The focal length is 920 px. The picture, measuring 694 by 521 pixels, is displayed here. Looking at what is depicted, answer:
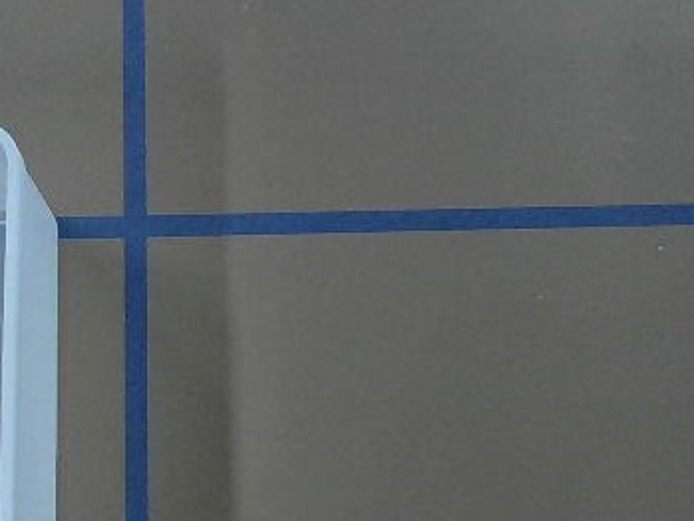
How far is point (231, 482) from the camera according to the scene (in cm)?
40.3

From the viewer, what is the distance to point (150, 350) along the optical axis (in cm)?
40.8

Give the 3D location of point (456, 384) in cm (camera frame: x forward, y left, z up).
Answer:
(41.8, -4.9, -5.6)

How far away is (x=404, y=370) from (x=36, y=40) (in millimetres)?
227

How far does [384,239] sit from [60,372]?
0.157m

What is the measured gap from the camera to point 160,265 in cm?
41.4

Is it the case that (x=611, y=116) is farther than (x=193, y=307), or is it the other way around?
(x=611, y=116)

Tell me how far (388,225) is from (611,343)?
115 mm

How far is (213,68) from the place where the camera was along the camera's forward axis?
42.8 cm

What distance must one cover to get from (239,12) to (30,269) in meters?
0.165

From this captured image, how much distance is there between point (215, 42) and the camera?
16.94 inches

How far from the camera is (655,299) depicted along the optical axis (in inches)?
17.01

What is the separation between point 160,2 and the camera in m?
0.430

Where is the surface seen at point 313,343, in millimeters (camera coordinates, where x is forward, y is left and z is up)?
(415, 15, -37)

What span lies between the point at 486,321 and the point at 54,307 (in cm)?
19.2

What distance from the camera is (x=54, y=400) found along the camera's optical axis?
15.51 inches

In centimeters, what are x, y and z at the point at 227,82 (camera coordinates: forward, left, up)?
(42.8, 5.5, 8.3)

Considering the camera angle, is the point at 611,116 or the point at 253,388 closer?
the point at 253,388

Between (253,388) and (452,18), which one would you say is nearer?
(253,388)

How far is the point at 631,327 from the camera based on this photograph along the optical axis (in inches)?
16.89

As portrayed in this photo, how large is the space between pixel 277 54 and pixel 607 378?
0.213m
